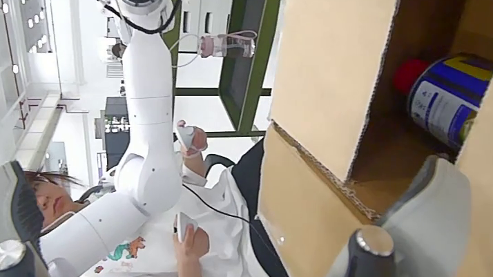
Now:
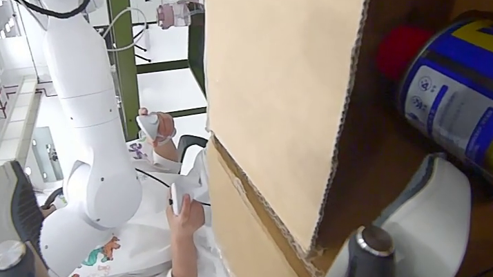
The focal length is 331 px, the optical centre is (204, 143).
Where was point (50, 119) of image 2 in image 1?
[67, 135]
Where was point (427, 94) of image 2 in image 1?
[425, 99]
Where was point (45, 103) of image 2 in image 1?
[64, 119]
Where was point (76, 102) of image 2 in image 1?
[141, 103]
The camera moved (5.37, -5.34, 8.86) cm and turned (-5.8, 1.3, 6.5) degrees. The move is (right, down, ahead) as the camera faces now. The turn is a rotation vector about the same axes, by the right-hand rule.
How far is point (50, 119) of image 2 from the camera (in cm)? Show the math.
Same point in image 1: (67, 135)
Lens distortion: small
With the camera's turn undone = (67, 135) rotated by (5.8, -1.3, -6.5) degrees = (55, 117)
Shift in x = 55 - 50 = 5 px, too small to triangulate
Estimated depth ≈ 656.0 cm
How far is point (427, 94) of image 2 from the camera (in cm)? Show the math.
Same point in image 1: (425, 99)
Lens distortion: too large to triangulate
Estimated depth ≈ 15.6 cm
